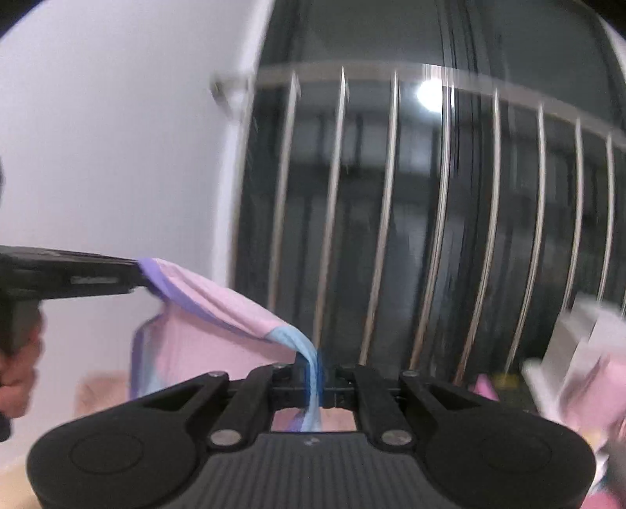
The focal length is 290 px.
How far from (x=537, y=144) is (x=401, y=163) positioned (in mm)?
389

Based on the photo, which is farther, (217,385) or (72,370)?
(72,370)

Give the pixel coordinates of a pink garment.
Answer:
(219, 313)

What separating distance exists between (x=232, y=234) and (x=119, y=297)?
39.3cm

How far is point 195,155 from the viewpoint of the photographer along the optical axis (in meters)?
0.727

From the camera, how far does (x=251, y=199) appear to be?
2.784 feet

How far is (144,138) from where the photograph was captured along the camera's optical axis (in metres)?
0.541

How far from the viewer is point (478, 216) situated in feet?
2.165

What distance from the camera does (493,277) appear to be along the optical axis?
634mm

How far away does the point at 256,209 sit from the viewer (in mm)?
851

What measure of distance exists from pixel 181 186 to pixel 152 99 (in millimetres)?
259

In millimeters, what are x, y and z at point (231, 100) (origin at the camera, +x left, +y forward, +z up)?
(266, 801, 603)

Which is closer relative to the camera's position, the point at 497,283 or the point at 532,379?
the point at 532,379

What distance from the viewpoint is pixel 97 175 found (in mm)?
449

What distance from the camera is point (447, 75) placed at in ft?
1.706

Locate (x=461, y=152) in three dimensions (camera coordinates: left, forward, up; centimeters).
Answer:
(-40.2, 65.6, 35.4)

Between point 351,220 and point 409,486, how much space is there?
762 millimetres

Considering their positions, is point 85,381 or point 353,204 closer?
point 85,381
